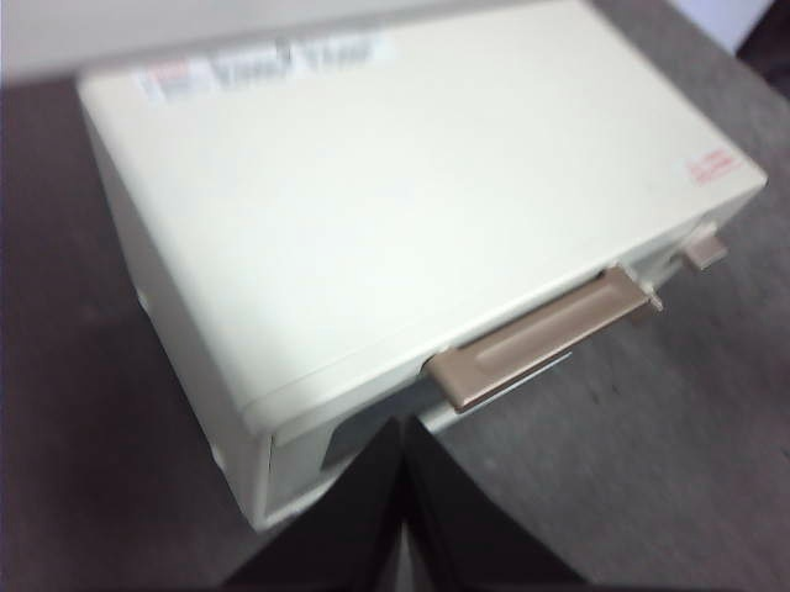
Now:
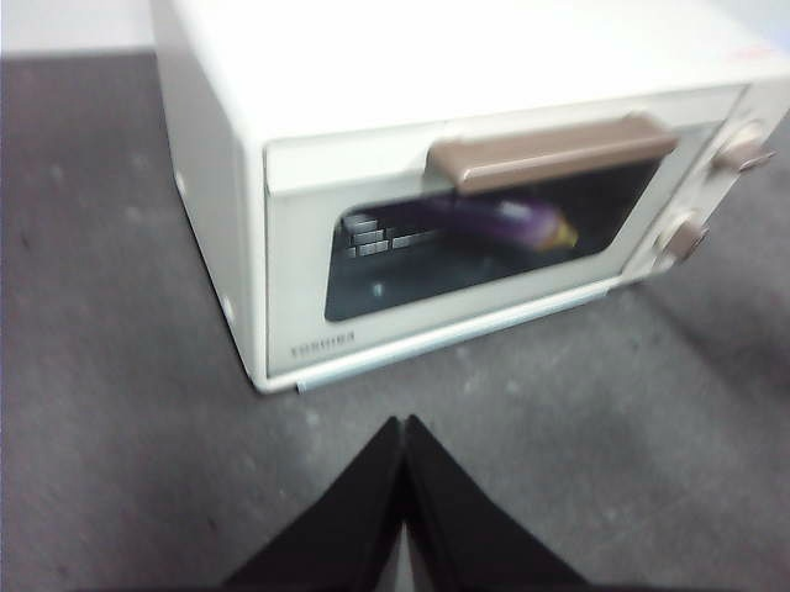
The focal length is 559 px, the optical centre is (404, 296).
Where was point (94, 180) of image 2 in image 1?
[38, 274]
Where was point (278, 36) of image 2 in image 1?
[260, 258]
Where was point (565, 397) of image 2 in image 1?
[537, 466]
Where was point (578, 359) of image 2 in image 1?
[546, 421]
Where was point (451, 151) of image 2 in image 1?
[446, 371]
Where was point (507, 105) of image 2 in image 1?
[497, 312]
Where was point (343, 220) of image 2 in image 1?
[341, 426]
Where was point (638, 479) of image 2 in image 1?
[604, 542]
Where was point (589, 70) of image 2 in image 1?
[568, 235]
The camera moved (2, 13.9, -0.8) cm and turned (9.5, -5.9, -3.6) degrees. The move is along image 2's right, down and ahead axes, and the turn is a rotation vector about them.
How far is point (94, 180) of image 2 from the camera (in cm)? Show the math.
Match in image 1: (38, 274)
Lens distortion: small
Corrected for the turn = (38, 274) rotated by (-9.5, 5.9, 3.6) degrees = (113, 346)
Disparity in y = 346 − 180 = 166 px
Pixels from centre = 346 − 296 = 50 px
Depth = (focal length × move down − pixels from centre × move ahead) ÷ disparity = (559 × 13.9 − 50 × (-0.8)) ÷ 166 = (7770.1 − (-40)) ÷ 166 = 7810.1 ÷ 166 = 47.0 cm
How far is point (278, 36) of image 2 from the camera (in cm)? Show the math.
Match in image 1: (260, 258)
Lens distortion: small
Corrected for the turn = (260, 258) rotated by (-9.5, 5.9, 3.6) degrees = (320, 344)
Disparity in y = 344 − 36 = 308 px
Pixels from centre = 344 − 296 = 48 px
Depth = (focal length × move down − pixels from centre × move ahead) ÷ disparity = (559 × 13.9 − 48 × (-0.8)) ÷ 308 = (7770.1 − (-38.4)) ÷ 308 = 7808.5 ÷ 308 = 25.4 cm
